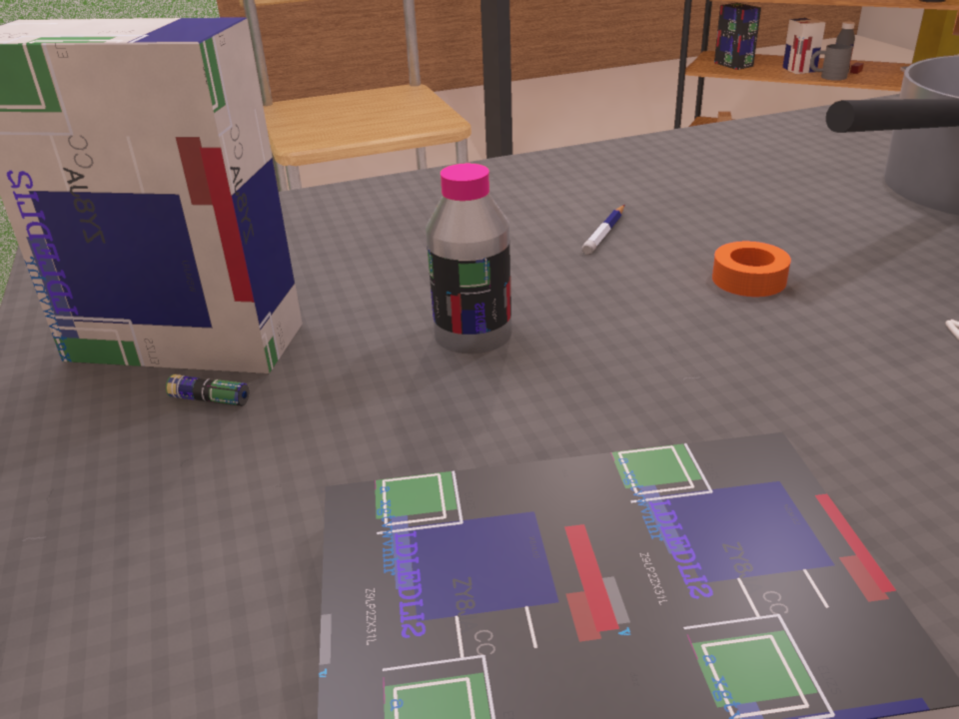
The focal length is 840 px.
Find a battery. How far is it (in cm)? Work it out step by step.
Location: (207, 389)
Endpoints: (166, 385), (248, 395)
Apparent size = √((248 - 166)² + (395 - 385)²) = 83 px
Real size ≈ 5.3 cm
Distance = focal length × real size / apparent size = 840 × 5.3 / 83 = 53.6 cm
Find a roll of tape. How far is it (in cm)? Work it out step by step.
Location: (747, 276)
Endpoints: (713, 264), (788, 273)
Apparent size = √((788 - 713)² + (273 - 264)²) = 76 px
Real size ≈ 5.2 cm
Distance = focal length × real size / apparent size = 840 × 5.2 / 76 = 57.5 cm
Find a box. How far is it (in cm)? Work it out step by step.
Location: (146, 192)
Endpoints: (148, 19), (152, 366)
Apparent size = √((152 - 148)² + (366 - 19)²) = 347 px
Real size ≈ 21.5 cm
Distance = focal length × real size / apparent size = 840 × 21.5 / 347 = 52.0 cm
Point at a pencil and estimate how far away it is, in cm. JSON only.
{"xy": [601, 231], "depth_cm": 69.2}
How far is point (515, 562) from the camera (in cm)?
36.7
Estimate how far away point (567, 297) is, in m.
0.619
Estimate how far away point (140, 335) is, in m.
0.547
